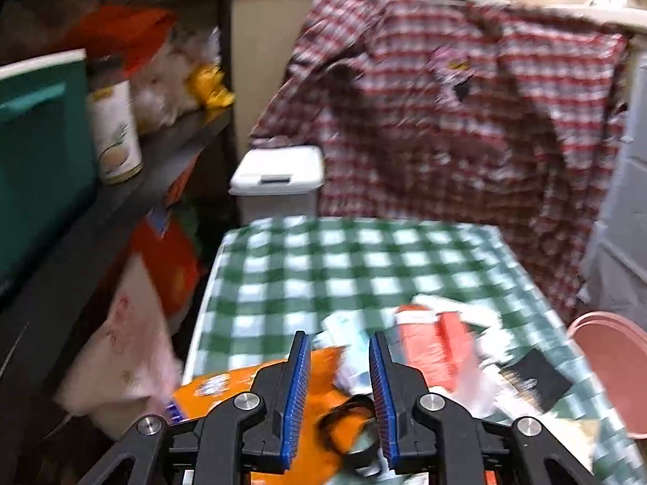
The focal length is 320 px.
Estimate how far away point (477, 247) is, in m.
0.510
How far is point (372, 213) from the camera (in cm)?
91.2
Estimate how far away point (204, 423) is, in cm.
6.6
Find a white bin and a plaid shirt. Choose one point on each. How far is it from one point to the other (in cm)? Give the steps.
White bin: at (280, 181), depth ~ 63.0 cm
Plaid shirt: at (438, 110), depth ~ 68.7 cm
Offset in the image plane ~ 40.4 cm
Depth offset = 68.7 - 63.0 = 5.7 cm
Straight-line distance = sqrt(offset in the image plane**2 + depth offset**2) = sqrt(40.4**2 + 5.7**2) = 40.8 cm
